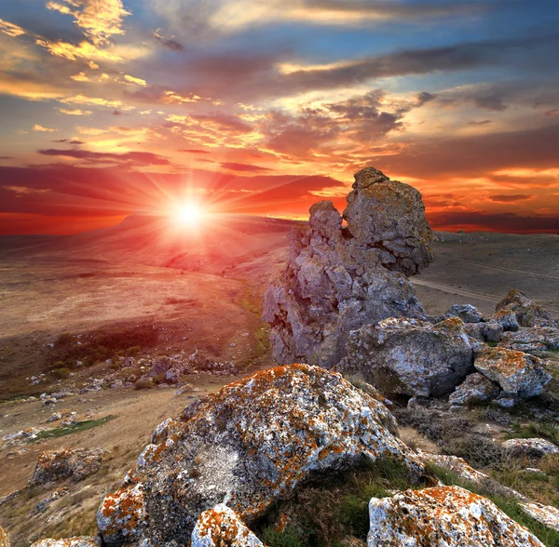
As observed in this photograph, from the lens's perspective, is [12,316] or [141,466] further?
[12,316]

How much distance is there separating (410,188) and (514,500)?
923 inches

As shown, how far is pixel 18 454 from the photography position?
17.9 metres

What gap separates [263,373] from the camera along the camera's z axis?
26.5 ft

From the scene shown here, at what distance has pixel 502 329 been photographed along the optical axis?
21844 millimetres

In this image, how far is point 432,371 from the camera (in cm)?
1488

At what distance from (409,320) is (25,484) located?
815 inches

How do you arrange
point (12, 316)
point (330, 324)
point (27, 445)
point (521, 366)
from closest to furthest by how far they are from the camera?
point (521, 366) < point (27, 445) < point (330, 324) < point (12, 316)

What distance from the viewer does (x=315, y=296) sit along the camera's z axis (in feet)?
90.6

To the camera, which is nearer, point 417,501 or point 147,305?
point 417,501

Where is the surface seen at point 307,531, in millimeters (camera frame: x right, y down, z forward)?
(466, 4244, 5250)

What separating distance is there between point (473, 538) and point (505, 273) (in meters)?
74.4

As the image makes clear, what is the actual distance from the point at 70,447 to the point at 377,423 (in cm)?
1814

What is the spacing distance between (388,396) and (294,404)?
10279 millimetres

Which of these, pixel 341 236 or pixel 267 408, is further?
pixel 341 236

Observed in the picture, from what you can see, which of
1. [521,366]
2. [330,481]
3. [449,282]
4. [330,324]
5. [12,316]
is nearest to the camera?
[330,481]

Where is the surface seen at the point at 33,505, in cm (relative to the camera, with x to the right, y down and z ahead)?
(-940, 887, 1220)

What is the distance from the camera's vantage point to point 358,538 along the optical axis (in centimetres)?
508

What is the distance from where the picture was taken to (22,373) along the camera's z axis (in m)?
32.8

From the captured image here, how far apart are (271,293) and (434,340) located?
18.3 metres

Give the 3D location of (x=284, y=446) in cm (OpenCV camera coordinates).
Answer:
(10, 336, 622)

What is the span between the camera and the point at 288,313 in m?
29.6

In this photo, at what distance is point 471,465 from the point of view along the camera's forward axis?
30.6ft
